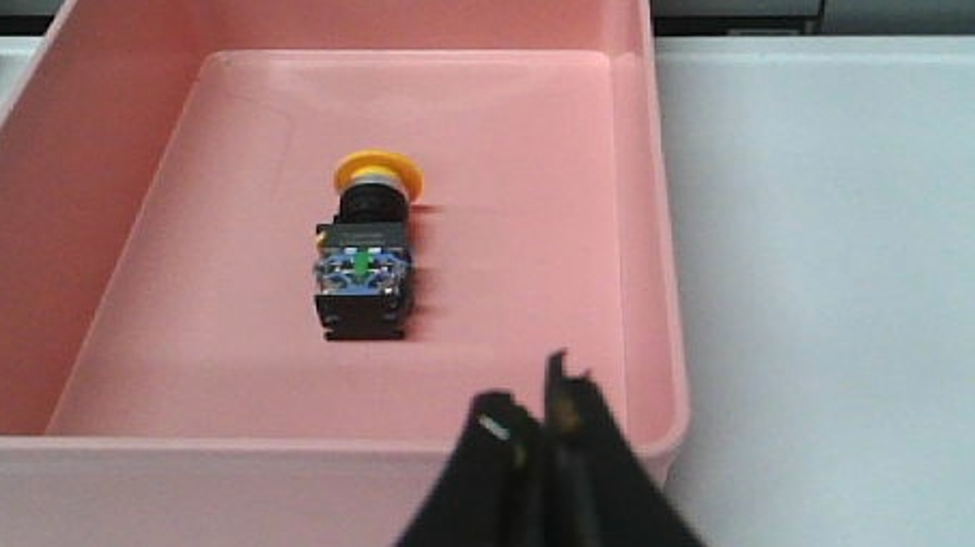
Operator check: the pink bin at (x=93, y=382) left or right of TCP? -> Left
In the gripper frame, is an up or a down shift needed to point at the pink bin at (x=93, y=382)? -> Down
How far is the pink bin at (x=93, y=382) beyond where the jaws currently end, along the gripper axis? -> 26.6cm
